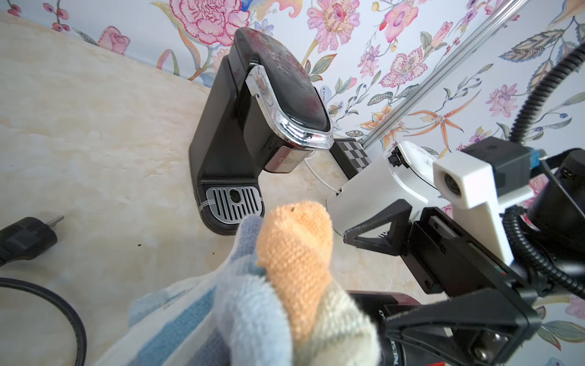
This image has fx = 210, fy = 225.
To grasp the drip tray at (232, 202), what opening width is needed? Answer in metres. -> 0.066 m.
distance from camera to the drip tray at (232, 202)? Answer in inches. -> 14.2 in.
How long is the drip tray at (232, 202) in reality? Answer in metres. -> 0.108 m.
